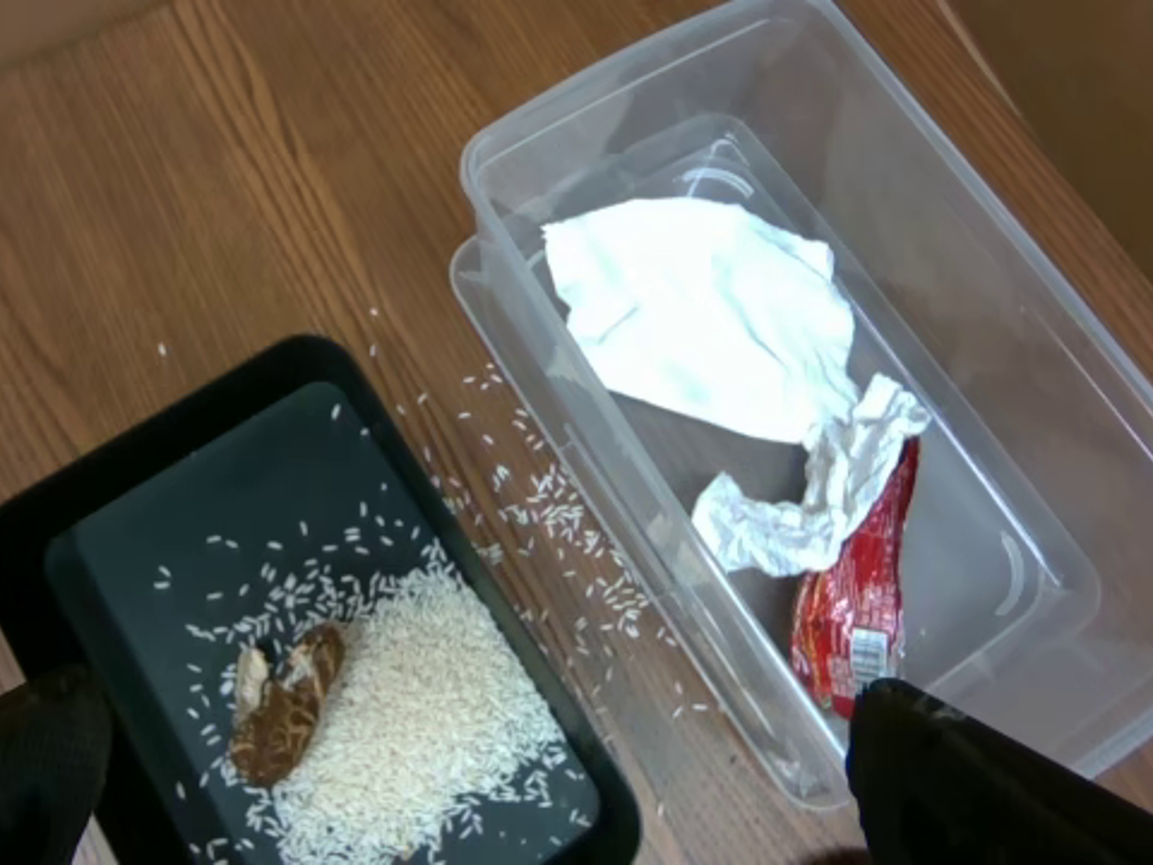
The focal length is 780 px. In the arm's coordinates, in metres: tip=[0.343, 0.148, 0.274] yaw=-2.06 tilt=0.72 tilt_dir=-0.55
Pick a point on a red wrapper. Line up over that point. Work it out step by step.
Red wrapper: pixel (846, 635)
Going straight down, the gripper lands at: (446, 662)
Offset right in the image ≈ 0.183 m
Offset up in the image ≈ 0.014 m
Image right, in the arm's axes = (cos(yaw), sin(yaw)) = (cos(-2.06), sin(-2.06)) = (-0.470, -0.883)
Image up, in the arm's axes = (-sin(yaw), cos(yaw)) = (0.883, -0.470)
Move = offset right · image right + offset up · image up = 0.183 · (-0.470, -0.883) + 0.014 · (0.883, -0.470) = (-0.074, -0.168) m
Goal = tip + move = (0.343, 0.148) + (-0.074, -0.168) = (0.269, -0.020) m
Distance to move = √((-0.074)² + (-0.168)²) = 0.184 m
Lined up to begin with (within 0.02 m)? 0.184 ≥ 0.02, so no
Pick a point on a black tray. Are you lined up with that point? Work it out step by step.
Black tray: pixel (236, 467)
Going straight down, the gripper lands at: (446, 662)
Offset right in the image ≈ -0.106 m
Offset up in the image ≈ 0.091 m
Image right, in the arm's axes = (cos(yaw), sin(yaw)) = (cos(-2.06), sin(-2.06)) = (-0.470, -0.883)
Image up, in the arm's axes = (-sin(yaw), cos(yaw)) = (0.883, -0.470)
Move = offset right · image right + offset up · image up = -0.106 · (-0.470, -0.883) + 0.091 · (0.883, -0.470) = (0.130, 0.051) m
Goal = tip + move = (0.343, 0.148) + (0.130, 0.051) = (0.473, 0.199) m
Distance to move = √(0.130² + 0.051²) = 0.140 m
Lined up (within 0.02 m)? 0.140 ≥ 0.02, so no
